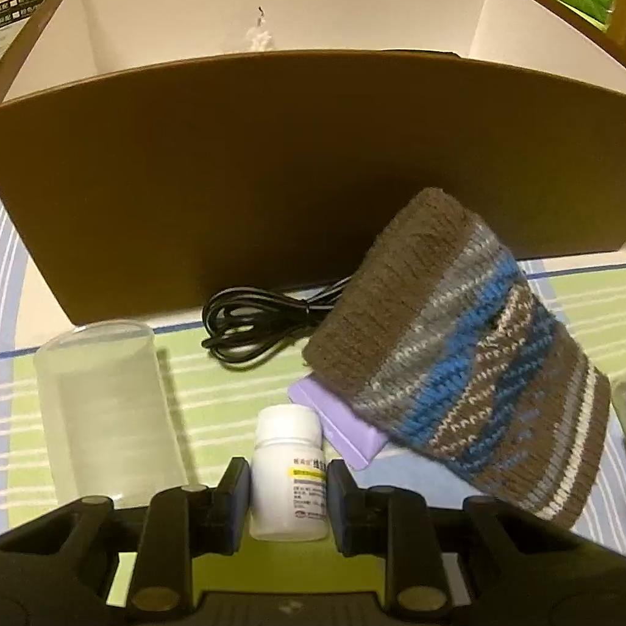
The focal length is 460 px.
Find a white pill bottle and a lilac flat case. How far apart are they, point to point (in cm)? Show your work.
White pill bottle: at (291, 473), depth ≈ 14.2 cm
Lilac flat case: at (339, 420), depth ≈ 18.2 cm
Gap across the image ≈ 2.3 cm
Depth gap = 18.2 - 14.2 = 4.0 cm
Total distance = √(gap across the image² + depth gap²) = √(2.3² + 4.0²) = 4.6 cm
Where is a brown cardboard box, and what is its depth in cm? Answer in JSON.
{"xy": [303, 174], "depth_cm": 14.9}
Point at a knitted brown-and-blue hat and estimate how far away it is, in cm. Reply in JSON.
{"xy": [461, 375], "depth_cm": 16.3}
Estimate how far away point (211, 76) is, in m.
0.107
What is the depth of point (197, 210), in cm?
15.3
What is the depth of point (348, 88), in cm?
11.9
